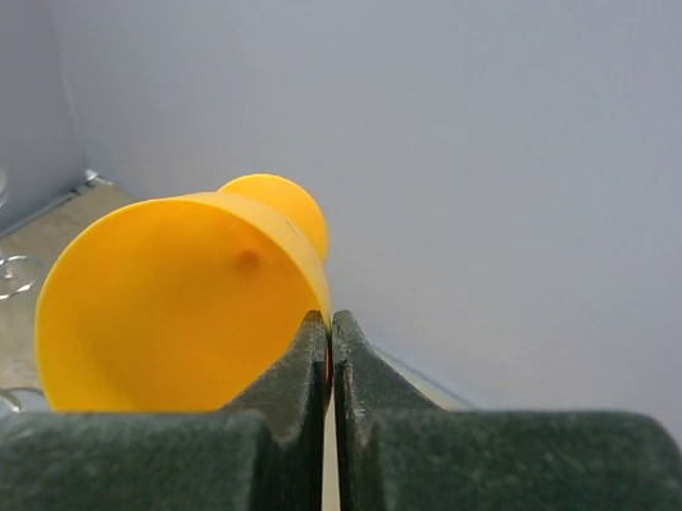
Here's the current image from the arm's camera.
Compare the depth of the spot at <144, 112> and the spot at <591, 258>; which is closer to the camera?
(A) the spot at <144, 112>
(B) the spot at <591, 258>
(B)
Compare the depth of the spot at <445, 192> and the spot at <309, 345>; which is closer to the camera?
(A) the spot at <445, 192>
(B) the spot at <309, 345>
(B)
Compare the depth of the spot at <665, 170> and the spot at <262, 24>; which is closer to the camera?
(A) the spot at <262, 24>
(B) the spot at <665, 170>
(B)
Estimate, in the real 3D scene, the distance from the spot at <665, 170> to the spot at <591, 258>.
(A) 6.2 cm
(B) 11.9 cm
(B)
How far away from the viewer does the spot at <609, 119> sit?
(A) 46.1 cm
(B) 98.9 cm
(A)
Kindly provide the distance between the spot at <144, 112> and the spot at <262, 24>.
(A) 5.8 cm
(B) 17.4 cm
(C) 30.2 cm
(D) 10.0 cm
(C)
need distance the spot at <609, 119> to the spot at <445, 192>
(A) 86.6 cm
(B) 18.8 cm
(C) 8.8 cm
(D) 40.4 cm
(B)
